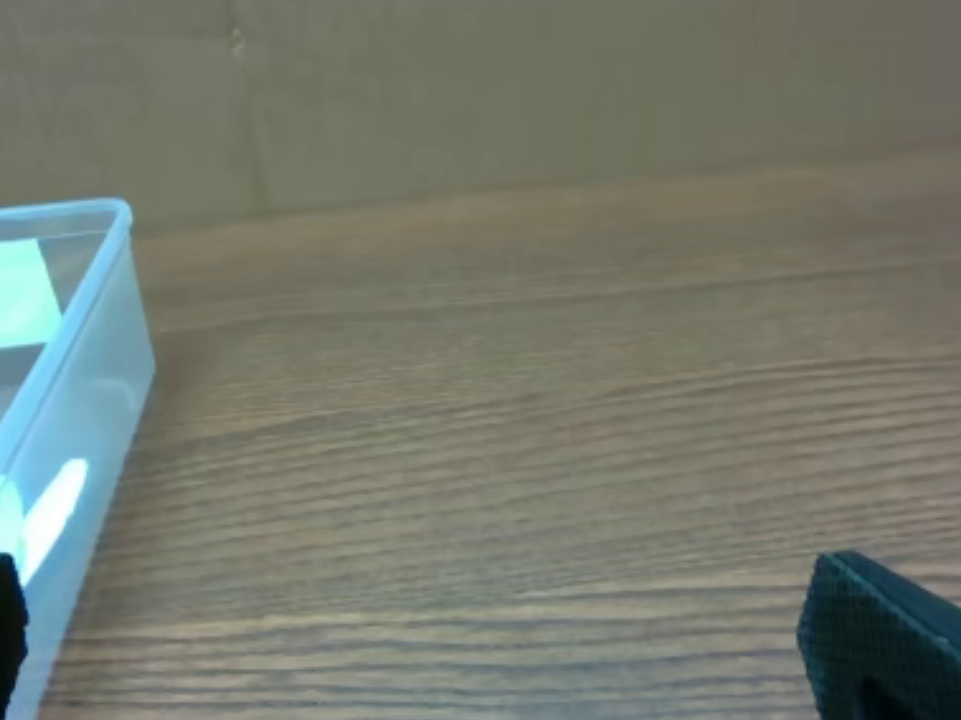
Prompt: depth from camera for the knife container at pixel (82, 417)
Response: roughly 340 mm

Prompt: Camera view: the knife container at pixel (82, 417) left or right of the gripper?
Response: left

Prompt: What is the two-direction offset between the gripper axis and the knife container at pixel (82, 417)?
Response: 133 mm left / 115 mm down

